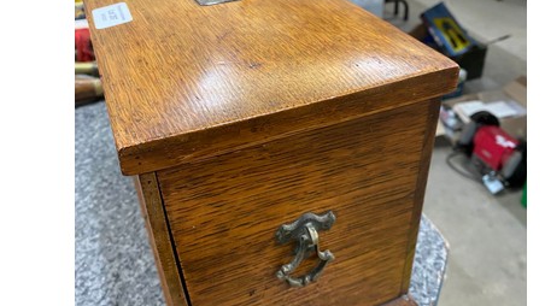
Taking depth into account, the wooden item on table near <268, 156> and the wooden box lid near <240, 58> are 9 cm apart.
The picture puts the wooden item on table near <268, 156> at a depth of 51 cm.
